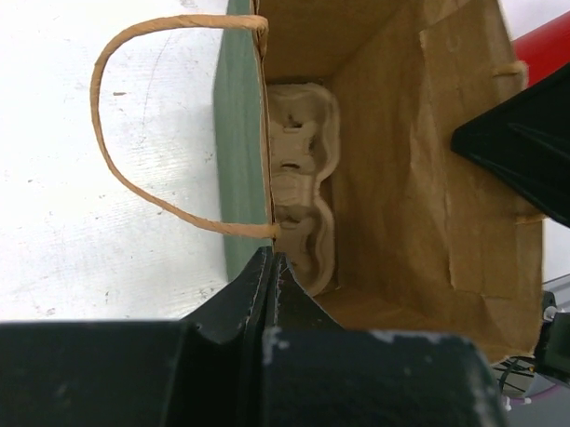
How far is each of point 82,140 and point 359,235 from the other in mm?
293

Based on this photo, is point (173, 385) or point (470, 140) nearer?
point (173, 385)

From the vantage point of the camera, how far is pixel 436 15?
21.0 centimetres

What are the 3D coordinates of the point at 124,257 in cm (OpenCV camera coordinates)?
(-16.8, 4.6, 38.1)

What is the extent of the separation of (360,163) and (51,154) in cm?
30.3

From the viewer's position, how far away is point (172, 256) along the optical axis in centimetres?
39.6

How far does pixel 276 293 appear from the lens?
0.10m

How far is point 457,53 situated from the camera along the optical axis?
0.652 feet

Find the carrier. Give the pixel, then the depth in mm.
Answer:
(302, 165), 361 mm

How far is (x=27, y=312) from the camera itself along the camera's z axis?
0.35m

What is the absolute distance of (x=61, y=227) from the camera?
364 mm

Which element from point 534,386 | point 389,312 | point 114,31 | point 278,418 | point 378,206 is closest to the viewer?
point 278,418

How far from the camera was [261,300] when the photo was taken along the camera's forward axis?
0.302ft

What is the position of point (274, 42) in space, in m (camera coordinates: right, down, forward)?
(-0.008, -0.134, 0.286)

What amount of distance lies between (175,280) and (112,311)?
7.0 centimetres

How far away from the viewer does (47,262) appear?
360mm

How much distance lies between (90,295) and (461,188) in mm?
355

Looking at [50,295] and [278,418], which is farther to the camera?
[50,295]
